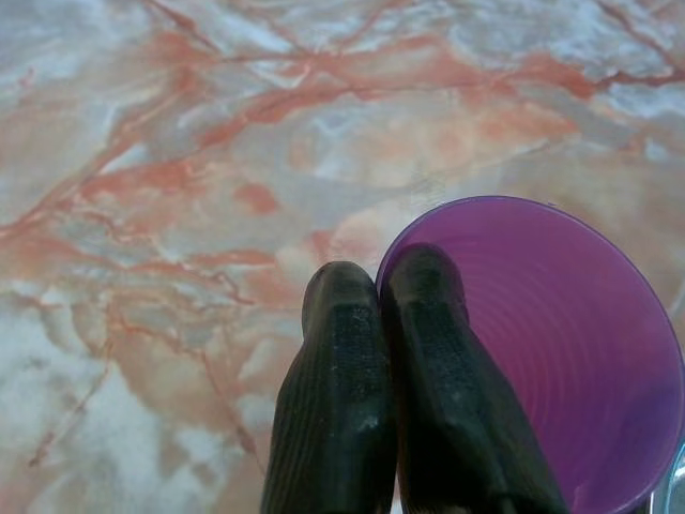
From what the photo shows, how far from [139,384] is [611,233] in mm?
276

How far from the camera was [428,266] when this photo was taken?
0.289ft

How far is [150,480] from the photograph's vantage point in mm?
173

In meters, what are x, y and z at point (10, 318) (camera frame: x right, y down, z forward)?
(-0.156, 0.029, 0.201)

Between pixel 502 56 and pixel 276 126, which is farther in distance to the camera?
pixel 502 56

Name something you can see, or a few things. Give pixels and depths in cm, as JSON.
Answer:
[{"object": "purple cup", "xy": [556, 353], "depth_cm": 12.5}]

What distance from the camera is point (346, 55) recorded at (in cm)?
32.9

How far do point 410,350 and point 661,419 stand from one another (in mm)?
72

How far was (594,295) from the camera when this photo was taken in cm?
11.9

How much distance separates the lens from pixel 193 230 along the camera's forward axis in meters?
0.235

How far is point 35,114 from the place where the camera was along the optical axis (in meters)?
0.268

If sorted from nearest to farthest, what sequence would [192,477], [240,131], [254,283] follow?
[192,477] → [254,283] → [240,131]

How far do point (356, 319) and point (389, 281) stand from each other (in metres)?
0.022

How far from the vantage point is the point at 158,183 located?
24.9cm

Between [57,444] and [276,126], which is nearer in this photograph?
[57,444]

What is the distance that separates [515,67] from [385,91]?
11.6 centimetres

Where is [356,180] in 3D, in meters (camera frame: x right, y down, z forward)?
(0.008, -0.047, 0.266)

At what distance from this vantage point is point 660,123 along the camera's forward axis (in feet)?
1.066
